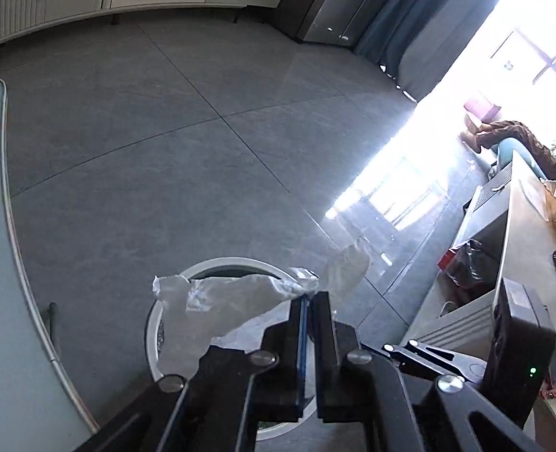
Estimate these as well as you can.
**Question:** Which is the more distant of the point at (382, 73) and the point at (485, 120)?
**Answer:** The point at (485, 120).

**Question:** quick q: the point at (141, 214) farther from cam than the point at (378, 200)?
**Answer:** Nope.

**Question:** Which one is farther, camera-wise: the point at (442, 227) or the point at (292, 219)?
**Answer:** The point at (442, 227).

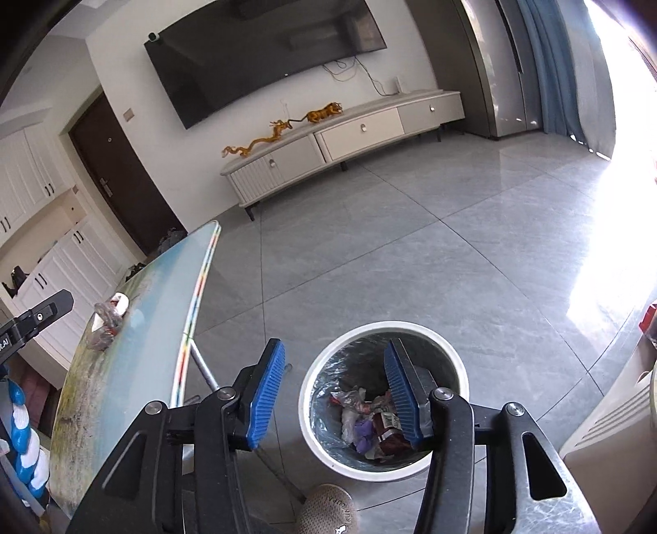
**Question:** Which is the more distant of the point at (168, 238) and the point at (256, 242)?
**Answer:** The point at (168, 238).

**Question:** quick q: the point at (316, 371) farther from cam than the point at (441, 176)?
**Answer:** Nope.

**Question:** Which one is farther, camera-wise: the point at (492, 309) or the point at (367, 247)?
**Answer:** The point at (367, 247).

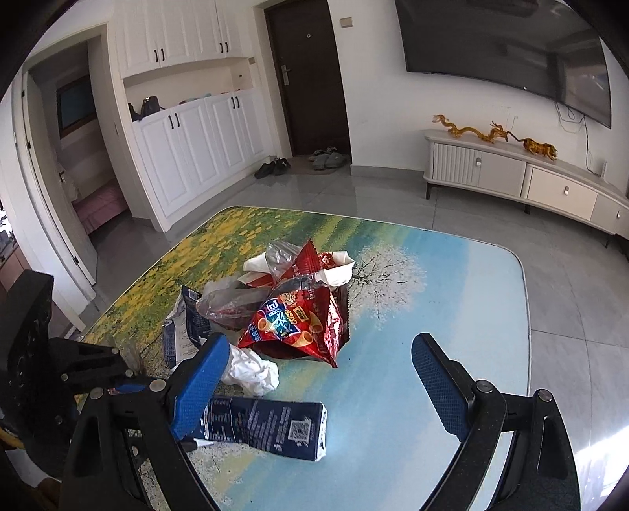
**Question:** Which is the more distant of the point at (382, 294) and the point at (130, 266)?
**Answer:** The point at (130, 266).

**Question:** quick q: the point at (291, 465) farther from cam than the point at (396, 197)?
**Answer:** Nope.

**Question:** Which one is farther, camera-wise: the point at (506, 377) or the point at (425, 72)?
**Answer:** The point at (425, 72).

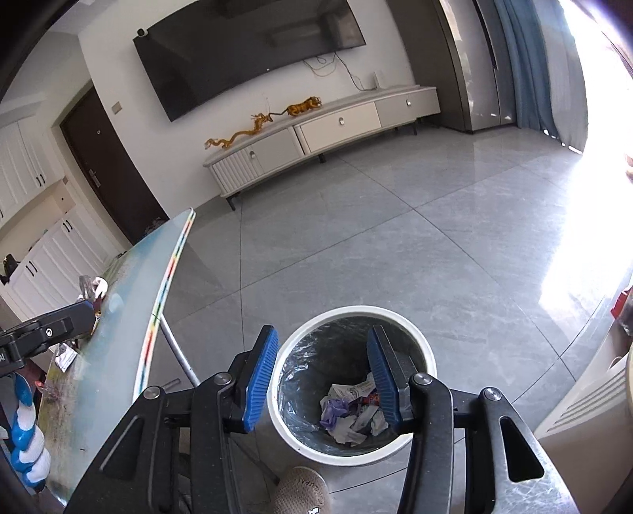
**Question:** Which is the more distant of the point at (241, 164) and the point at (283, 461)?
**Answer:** The point at (241, 164).

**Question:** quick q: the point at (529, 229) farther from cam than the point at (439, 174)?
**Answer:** Nope.

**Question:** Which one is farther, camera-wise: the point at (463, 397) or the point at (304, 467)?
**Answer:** The point at (304, 467).

